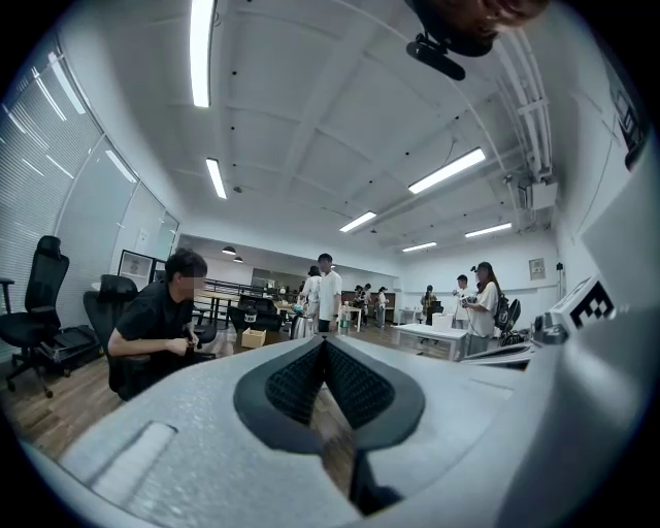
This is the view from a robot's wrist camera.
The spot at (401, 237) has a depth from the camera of 17.0ft.
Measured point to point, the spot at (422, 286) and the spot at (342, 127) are 18.8ft apart.
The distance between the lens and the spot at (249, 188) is 12.0ft.
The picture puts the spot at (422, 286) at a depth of 17.7ft.
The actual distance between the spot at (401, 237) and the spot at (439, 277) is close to 6.8ft.
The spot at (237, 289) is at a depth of 16.8ft.
